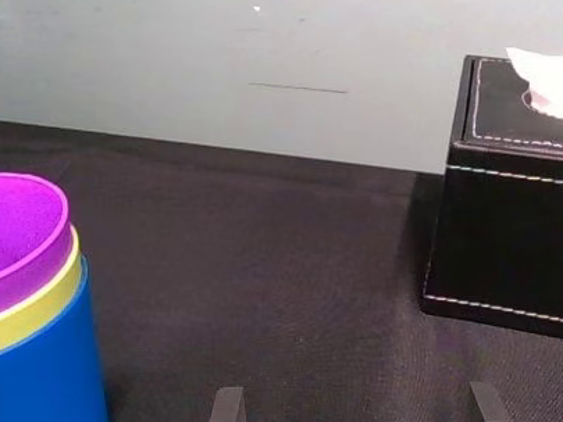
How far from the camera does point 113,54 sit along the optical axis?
72.8cm

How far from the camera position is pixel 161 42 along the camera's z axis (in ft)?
2.29

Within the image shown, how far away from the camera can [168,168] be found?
0.41m

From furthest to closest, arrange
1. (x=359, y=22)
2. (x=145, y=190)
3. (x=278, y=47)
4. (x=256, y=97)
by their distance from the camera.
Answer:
(x=256, y=97)
(x=278, y=47)
(x=359, y=22)
(x=145, y=190)

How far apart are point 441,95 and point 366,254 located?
0.37 metres

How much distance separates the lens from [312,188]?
37.9 cm

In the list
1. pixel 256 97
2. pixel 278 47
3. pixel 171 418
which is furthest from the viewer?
pixel 256 97

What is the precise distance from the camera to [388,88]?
0.64m

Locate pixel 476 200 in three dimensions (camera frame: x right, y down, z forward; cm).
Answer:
(8.4, -0.5, 23.1)

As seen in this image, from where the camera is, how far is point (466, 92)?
0.27m

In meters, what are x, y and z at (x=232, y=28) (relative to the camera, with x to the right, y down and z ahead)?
(-0.056, -0.214, 0.657)

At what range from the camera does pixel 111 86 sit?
75.5 centimetres

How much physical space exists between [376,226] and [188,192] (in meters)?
0.13

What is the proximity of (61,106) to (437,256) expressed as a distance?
27.05 inches

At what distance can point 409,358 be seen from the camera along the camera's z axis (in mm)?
249

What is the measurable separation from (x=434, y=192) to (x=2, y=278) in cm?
29.2

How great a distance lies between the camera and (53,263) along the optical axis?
0.514 ft

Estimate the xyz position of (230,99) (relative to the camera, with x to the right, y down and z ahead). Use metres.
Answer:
(-0.064, -0.142, 0.708)

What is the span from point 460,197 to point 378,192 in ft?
0.47

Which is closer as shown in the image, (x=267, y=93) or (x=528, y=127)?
(x=528, y=127)

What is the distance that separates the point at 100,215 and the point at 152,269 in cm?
7.0

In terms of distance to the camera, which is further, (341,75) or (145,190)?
(341,75)
